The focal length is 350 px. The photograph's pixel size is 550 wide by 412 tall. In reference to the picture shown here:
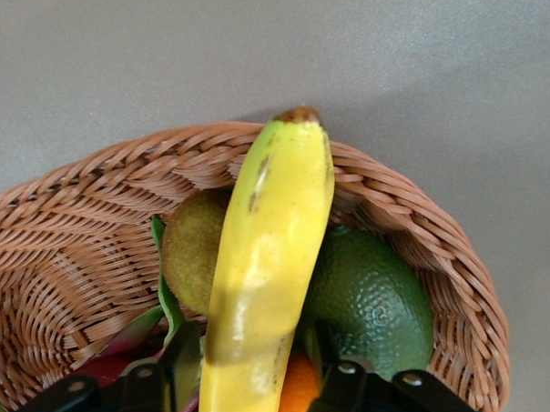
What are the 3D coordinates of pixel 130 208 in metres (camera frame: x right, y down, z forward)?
(-0.080, 0.002, 0.195)

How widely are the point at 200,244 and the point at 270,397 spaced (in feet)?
0.248

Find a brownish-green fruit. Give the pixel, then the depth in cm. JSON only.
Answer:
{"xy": [189, 248], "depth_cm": 16.8}

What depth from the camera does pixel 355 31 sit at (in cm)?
18.4

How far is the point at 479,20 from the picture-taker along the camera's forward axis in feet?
0.577

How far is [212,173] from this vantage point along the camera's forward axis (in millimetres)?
163

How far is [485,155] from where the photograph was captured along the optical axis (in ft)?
0.634

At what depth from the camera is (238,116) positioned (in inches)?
8.01

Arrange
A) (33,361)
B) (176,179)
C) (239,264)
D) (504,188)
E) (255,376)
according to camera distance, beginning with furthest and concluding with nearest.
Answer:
(33,361)
(504,188)
(176,179)
(255,376)
(239,264)

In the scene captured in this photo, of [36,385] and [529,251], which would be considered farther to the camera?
[36,385]

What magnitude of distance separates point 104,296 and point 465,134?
0.249 meters

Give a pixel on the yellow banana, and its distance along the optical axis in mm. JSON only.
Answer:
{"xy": [266, 261], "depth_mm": 122}

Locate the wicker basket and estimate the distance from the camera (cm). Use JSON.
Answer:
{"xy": [66, 226], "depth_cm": 19.6}

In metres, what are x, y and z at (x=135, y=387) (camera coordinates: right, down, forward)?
(-0.042, 0.055, 0.105)

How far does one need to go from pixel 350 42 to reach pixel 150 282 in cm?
19.1

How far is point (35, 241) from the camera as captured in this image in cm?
20.5

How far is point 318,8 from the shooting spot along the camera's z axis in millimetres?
183

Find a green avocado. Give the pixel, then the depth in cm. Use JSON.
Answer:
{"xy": [371, 297], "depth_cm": 15.1}

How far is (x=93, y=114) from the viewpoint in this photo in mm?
213

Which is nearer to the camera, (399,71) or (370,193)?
(370,193)

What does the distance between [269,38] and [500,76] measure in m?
0.123
